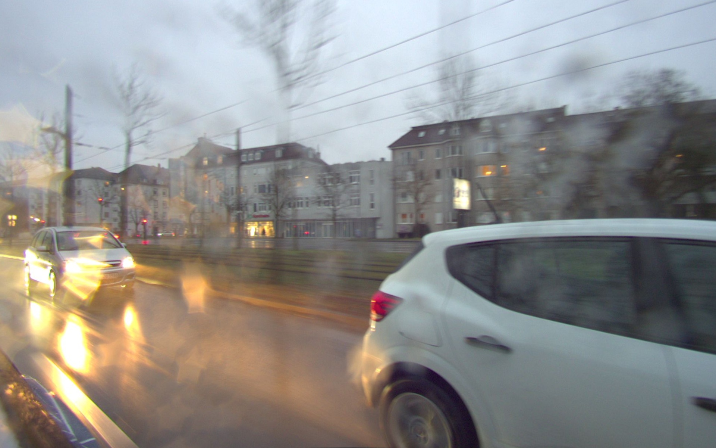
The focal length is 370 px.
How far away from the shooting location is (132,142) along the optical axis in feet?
48.6

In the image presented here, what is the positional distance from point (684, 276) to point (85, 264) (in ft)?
36.6

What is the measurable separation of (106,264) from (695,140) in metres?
32.2

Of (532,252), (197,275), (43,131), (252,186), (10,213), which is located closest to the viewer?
(532,252)

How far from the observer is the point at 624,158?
74.9 feet

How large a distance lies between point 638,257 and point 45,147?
89.6 ft

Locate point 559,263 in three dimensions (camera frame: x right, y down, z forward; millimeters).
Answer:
(1045, 197, 1874)

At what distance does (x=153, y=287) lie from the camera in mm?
9943

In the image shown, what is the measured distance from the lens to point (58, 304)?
8.84 m

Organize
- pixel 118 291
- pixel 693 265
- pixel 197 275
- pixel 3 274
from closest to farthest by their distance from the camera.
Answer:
pixel 693 265 → pixel 118 291 → pixel 197 275 → pixel 3 274

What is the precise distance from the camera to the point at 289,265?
548 inches

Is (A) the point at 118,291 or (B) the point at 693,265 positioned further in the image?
(A) the point at 118,291

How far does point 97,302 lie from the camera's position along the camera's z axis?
9327mm

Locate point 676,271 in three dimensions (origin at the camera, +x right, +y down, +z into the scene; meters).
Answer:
(1.32, 0.19, 1.51)

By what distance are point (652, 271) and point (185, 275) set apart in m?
10.7

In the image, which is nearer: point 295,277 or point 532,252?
point 532,252

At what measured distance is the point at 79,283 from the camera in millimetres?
9149

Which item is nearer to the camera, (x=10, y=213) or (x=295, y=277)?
(x=295, y=277)

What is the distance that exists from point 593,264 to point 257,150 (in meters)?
76.5

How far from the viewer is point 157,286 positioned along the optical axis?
32.2 ft

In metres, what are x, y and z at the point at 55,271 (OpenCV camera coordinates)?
(-7.08, 1.13, 8.87)

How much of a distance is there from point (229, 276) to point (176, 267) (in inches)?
181

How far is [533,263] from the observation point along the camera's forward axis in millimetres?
1974
